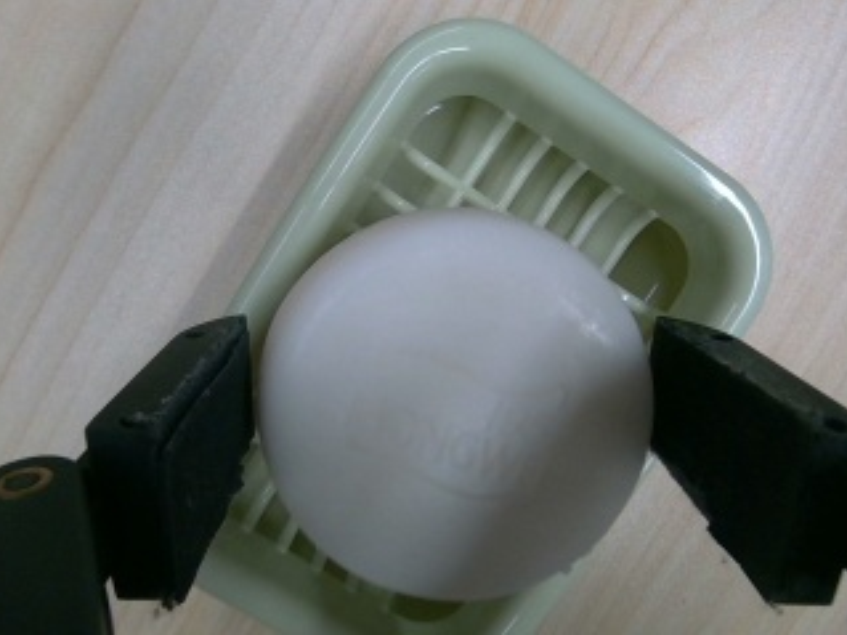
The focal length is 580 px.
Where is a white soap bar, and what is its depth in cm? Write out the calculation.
Position in the image: (455, 399)
Edges: (261, 405), (649, 405)
Size in the image = 649 - 261 = 388 px
Real size ≈ 5.6 cm
Depth = focal length · real size / size in the image = 580 · 5.6 / 388 = 8.4 cm
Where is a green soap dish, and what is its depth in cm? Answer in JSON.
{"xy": [487, 128], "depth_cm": 12.5}
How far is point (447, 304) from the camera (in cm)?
7.9
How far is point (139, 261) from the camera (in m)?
0.137
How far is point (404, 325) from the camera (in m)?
0.079
